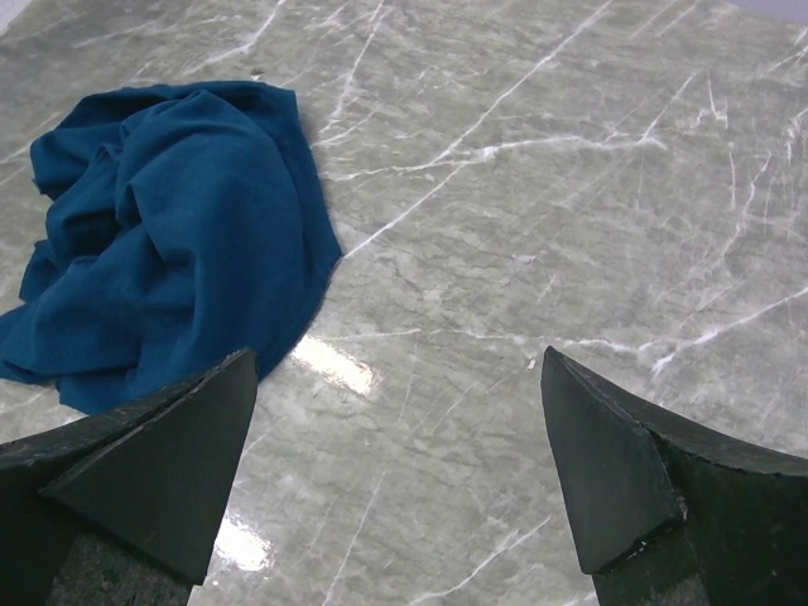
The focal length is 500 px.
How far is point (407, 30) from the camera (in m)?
0.480
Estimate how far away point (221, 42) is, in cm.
48.5
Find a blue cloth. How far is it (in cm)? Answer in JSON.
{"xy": [190, 251], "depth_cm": 29.9}
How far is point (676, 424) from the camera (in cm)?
9.0
